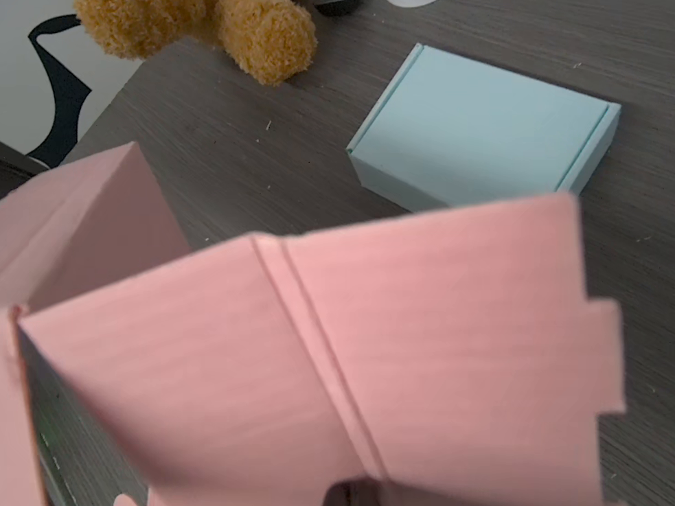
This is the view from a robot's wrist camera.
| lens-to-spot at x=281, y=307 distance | 7.1 cm. |
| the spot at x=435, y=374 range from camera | 7.3 cm. |
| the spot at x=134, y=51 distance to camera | 39.8 cm. |
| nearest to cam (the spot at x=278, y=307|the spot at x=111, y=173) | The spot at x=278, y=307. |
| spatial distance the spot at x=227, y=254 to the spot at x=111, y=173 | 9.1 cm. |
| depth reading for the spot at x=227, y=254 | 6.8 cm. |
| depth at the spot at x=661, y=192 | 28.8 cm. |
